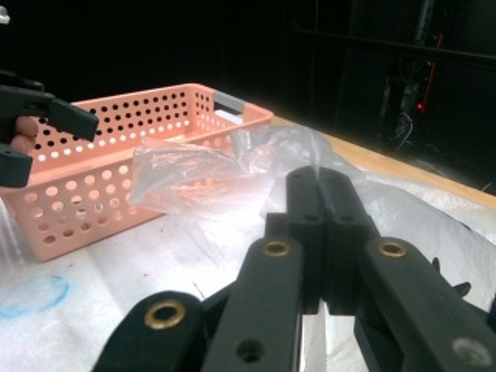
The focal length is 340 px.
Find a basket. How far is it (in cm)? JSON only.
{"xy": [70, 210], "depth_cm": 30.1}
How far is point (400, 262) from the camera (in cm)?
6.7
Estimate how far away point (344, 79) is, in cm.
151.8
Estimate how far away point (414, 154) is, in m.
2.02
